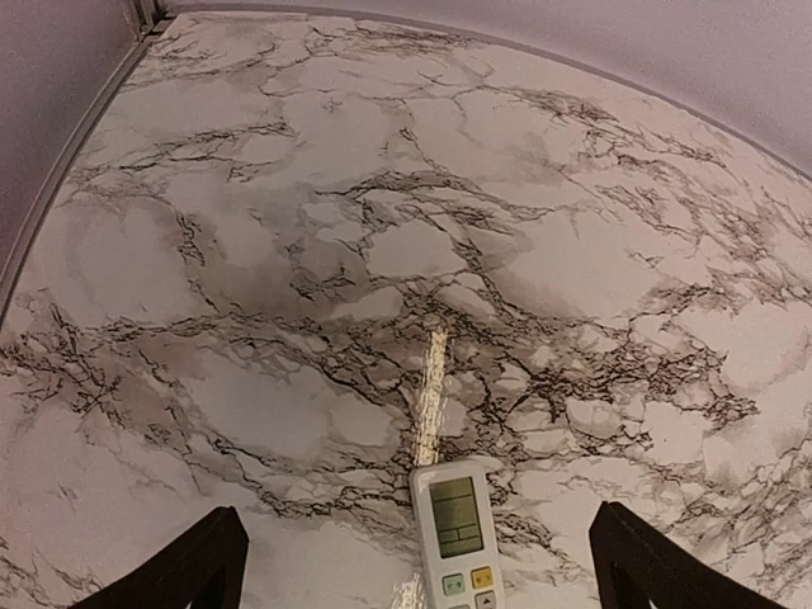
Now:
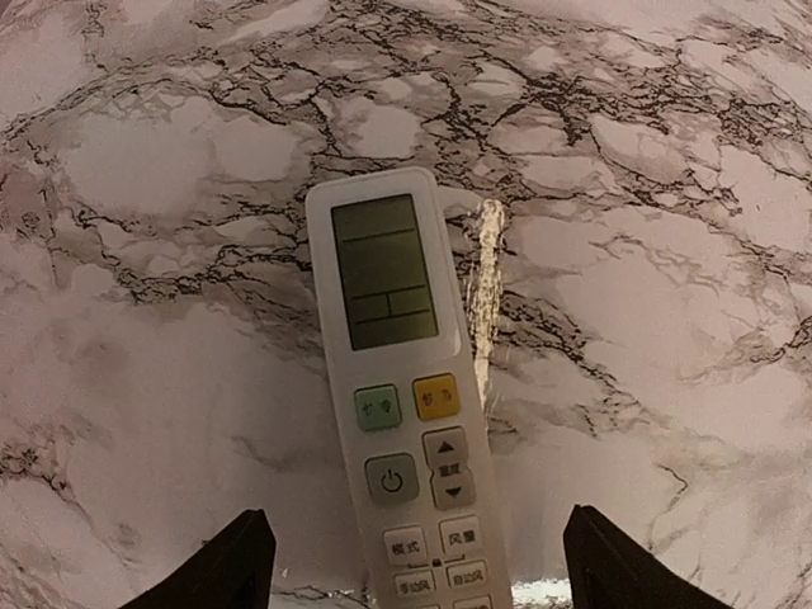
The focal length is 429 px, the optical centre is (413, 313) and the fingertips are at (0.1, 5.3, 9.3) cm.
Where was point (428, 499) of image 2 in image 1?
out of view
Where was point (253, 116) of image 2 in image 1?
[356, 394]
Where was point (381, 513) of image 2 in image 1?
out of view
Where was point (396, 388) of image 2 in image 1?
[463, 575]
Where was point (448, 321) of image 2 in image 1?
[488, 541]
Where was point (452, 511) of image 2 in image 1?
out of view
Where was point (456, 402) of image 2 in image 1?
[491, 580]
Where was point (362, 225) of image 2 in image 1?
[445, 492]
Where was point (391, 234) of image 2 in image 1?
[460, 497]
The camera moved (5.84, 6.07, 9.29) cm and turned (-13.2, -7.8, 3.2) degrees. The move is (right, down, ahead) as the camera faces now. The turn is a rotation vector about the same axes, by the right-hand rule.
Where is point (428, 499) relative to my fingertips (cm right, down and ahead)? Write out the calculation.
In image 1: out of view, so can't triangulate
Depth by eye ≈ 9.8 cm
Right of the camera ≈ 0.4 cm
Down from the camera ≈ 4.5 cm
Offset = (right, down, depth) − fingertips = (0.4, 4.5, 9.8) − (0.1, 5.3, 9.3) = (0.3, -0.8, 0.5) cm
Between the fingers? maybe
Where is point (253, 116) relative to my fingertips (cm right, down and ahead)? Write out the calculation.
In image 1: (356, 394)
Lens distortion: too large to triangulate
Depth by eye ≈ 13.2 cm
Right of the camera ≈ -5.6 cm
Down from the camera ≈ -6.9 cm
Offset = (right, down, depth) − fingertips = (-5.6, -6.9, 13.2) − (0.1, 5.3, 9.3) = (-5.7, -12.2, 3.9) cm
Between the fingers? no
